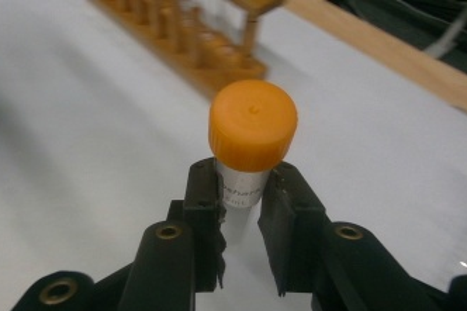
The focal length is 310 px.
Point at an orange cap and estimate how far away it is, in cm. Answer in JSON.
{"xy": [253, 116], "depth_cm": 5.9}
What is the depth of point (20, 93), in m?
0.280
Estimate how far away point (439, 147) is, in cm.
27.3
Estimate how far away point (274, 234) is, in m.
0.086
